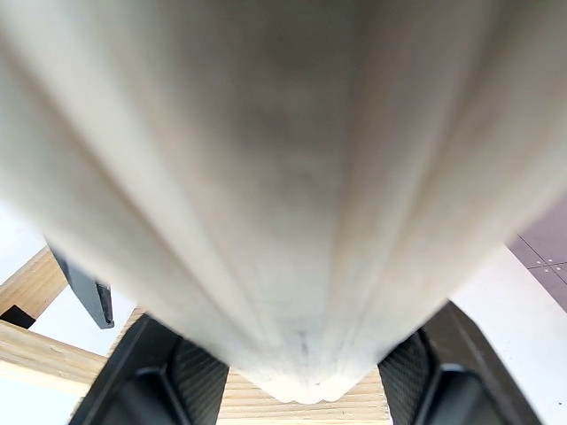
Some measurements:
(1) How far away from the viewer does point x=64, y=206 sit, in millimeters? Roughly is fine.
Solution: 47 millimeters from the camera.
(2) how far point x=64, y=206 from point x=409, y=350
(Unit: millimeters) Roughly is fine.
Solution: Looks like 75 millimeters.
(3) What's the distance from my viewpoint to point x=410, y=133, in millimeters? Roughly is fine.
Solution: Roughly 41 millimeters from the viewpoint.
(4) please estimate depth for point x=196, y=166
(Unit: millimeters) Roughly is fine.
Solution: I'd estimate 44 millimeters.
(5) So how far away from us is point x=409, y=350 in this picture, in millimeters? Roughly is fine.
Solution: Its depth is about 61 millimeters.
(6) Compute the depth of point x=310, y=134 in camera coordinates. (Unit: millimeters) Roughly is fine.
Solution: Estimated at 40 millimeters.
